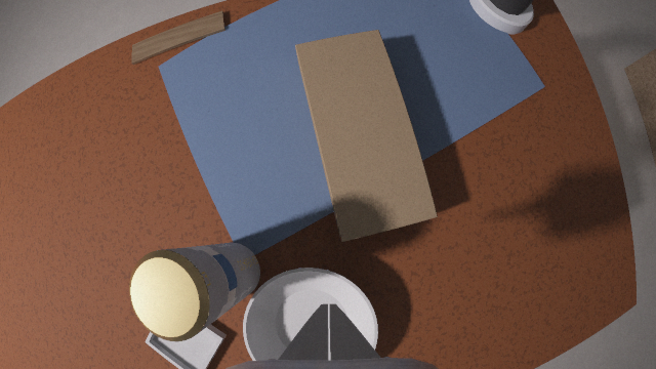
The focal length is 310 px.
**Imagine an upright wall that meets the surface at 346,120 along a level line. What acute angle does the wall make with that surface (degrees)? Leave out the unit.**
90

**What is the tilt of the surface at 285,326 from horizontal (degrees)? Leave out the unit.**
0

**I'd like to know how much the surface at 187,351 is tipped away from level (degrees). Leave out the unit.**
0

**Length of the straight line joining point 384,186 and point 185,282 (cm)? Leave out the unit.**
16.6

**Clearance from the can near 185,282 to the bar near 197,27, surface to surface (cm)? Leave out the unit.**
23.2

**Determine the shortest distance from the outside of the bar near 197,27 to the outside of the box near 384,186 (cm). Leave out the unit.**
10.1

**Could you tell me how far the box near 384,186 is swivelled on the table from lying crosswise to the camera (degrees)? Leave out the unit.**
77

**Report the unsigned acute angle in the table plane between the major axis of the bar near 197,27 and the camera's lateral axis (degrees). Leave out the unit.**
14

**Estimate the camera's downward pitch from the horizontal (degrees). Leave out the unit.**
82

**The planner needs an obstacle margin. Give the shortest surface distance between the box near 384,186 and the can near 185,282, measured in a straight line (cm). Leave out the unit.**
7.8

